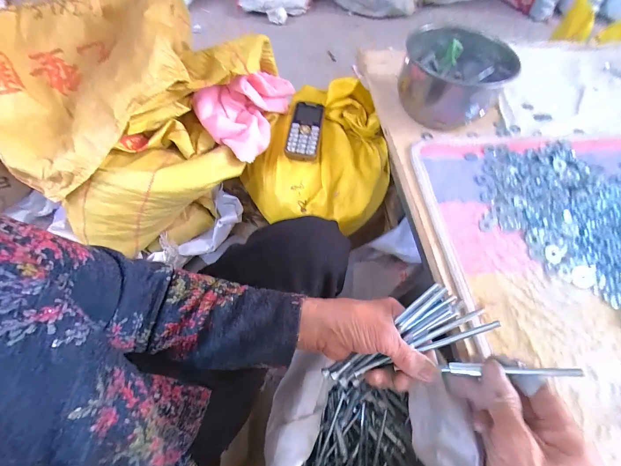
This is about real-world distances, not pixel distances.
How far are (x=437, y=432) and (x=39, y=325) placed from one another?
0.452m

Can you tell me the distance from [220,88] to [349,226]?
1.044 ft

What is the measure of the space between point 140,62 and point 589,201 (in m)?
0.633

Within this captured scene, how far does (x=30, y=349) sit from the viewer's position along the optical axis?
0.583 feet

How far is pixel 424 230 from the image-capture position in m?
0.377

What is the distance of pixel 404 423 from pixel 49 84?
0.777 metres

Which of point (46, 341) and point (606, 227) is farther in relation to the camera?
point (606, 227)

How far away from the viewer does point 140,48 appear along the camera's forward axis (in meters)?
0.366

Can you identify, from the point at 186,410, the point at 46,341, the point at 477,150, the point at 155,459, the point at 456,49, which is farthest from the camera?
the point at 456,49

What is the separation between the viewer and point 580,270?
349 mm

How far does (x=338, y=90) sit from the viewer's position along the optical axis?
0.535 metres

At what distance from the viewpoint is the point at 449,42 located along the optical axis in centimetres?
49.9

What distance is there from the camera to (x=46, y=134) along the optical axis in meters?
0.400

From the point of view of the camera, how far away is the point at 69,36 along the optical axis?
0.454 m

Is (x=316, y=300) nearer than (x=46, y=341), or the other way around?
(x=46, y=341)

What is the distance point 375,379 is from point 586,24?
4.707ft

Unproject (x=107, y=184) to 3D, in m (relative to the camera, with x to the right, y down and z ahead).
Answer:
(-0.291, -0.069, 0.407)

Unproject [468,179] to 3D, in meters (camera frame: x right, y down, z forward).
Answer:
(0.231, -0.077, 0.415)

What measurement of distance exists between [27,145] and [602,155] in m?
0.871

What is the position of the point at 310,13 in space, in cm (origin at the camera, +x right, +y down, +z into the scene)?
(0.1, -128.3, 166.5)

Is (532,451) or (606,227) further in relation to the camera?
(606,227)

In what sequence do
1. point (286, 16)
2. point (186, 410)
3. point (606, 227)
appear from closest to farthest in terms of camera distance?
point (186, 410)
point (606, 227)
point (286, 16)

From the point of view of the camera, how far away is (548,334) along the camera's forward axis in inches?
12.29
